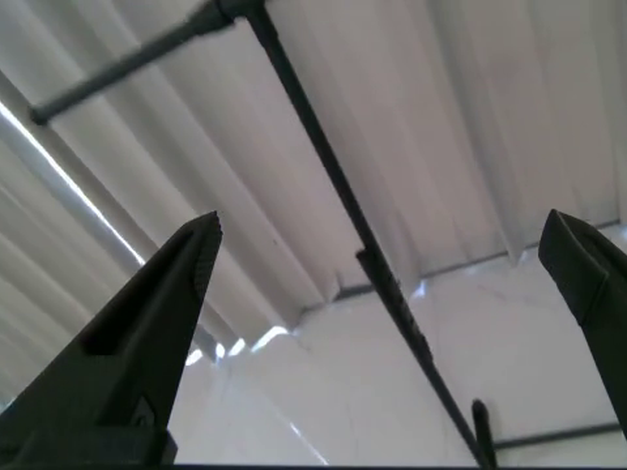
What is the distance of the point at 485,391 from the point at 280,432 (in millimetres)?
675

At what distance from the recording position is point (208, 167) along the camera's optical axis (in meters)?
1.473

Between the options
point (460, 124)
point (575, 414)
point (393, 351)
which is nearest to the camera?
point (575, 414)

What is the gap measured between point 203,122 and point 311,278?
2.378 feet

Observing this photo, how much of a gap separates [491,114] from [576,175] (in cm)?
37.1

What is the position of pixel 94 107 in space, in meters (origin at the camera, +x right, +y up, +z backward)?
(-0.659, 0.386, -1.334)

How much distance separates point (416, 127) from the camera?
128.6cm

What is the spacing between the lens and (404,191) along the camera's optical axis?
1429mm

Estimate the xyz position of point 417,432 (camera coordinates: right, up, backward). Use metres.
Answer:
(0.293, -0.558, -1.165)

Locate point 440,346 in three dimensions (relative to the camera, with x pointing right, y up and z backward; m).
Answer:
(0.416, -0.365, -1.348)

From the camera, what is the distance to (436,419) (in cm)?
116.3

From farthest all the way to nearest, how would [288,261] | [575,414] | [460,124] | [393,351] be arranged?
1. [288,261]
2. [393,351]
3. [460,124]
4. [575,414]

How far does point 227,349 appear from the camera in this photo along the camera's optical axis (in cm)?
186.9

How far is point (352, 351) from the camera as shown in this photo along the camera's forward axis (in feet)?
5.010

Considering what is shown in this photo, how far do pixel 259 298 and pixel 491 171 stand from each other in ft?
3.217

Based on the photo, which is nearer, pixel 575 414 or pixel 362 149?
pixel 575 414

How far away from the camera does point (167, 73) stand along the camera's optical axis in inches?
50.83

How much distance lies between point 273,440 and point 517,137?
49.00 inches

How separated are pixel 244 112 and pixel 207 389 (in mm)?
1105

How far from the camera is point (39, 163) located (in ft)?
4.817

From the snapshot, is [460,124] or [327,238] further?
[327,238]

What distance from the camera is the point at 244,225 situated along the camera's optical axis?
159.9 centimetres

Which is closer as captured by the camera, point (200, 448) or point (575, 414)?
point (575, 414)
